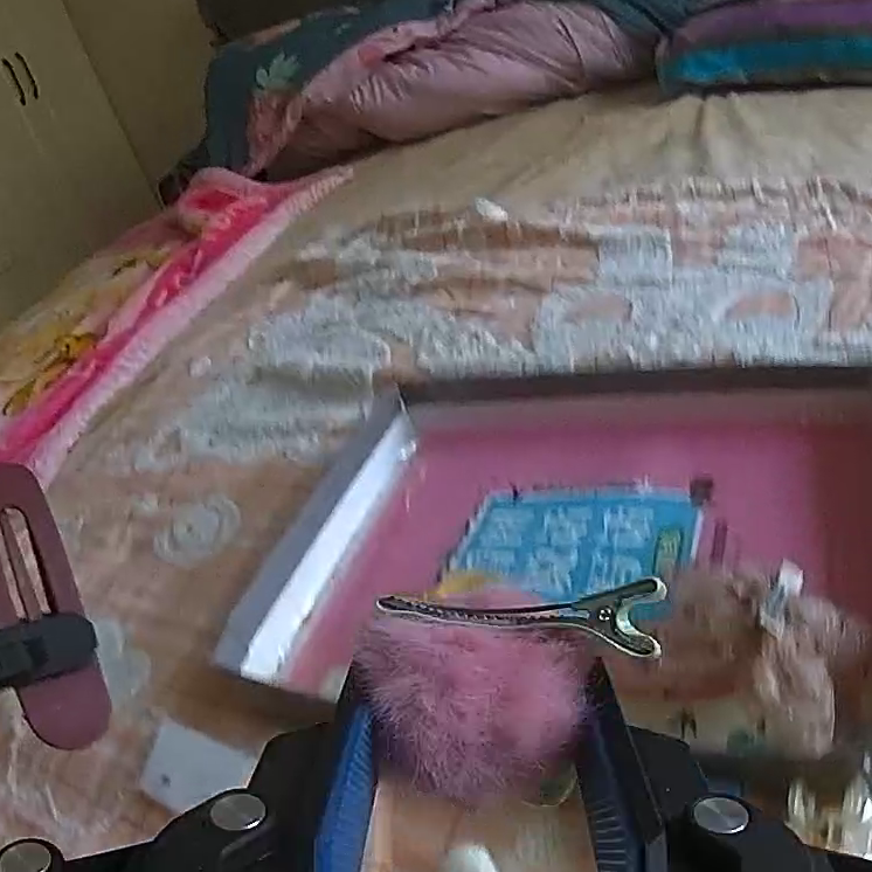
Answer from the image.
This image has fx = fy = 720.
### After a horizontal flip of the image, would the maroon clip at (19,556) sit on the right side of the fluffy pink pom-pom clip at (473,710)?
Yes.

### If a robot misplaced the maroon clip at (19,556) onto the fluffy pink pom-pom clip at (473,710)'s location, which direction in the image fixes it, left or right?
Left.

